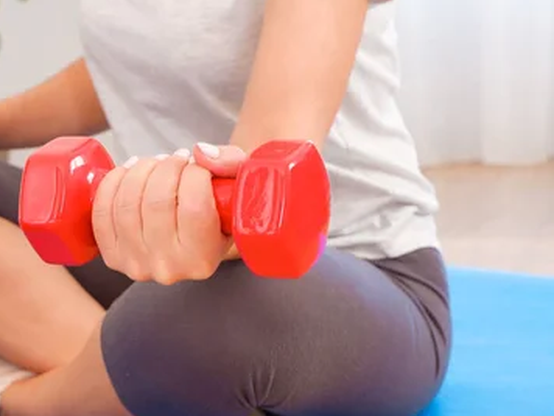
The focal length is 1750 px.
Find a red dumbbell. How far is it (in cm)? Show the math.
Pixel: (243, 203)
Edges: (19, 197), (327, 209)
Apparent size = √((327 − 19)² + (209 − 197)²) = 308 px
Real size ≈ 18.2 cm
Distance from the camera = focal length × real size ÷ apparent size = 1750 × 18.2 ÷ 308 = 103.4 cm
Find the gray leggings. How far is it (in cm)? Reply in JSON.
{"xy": [206, 326], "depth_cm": 126.9}
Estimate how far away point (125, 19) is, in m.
1.477
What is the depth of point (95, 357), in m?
1.374
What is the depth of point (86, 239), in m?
1.095
